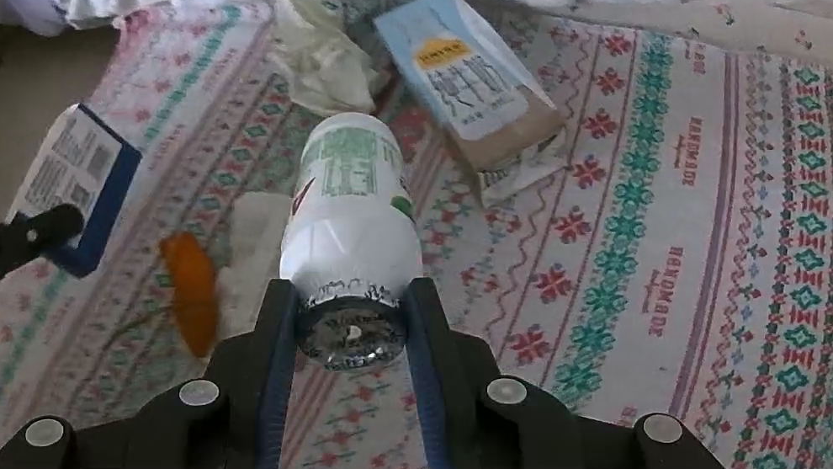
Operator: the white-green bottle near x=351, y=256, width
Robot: 3.5 centimetres
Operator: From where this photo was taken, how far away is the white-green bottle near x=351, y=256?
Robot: 12.2 centimetres
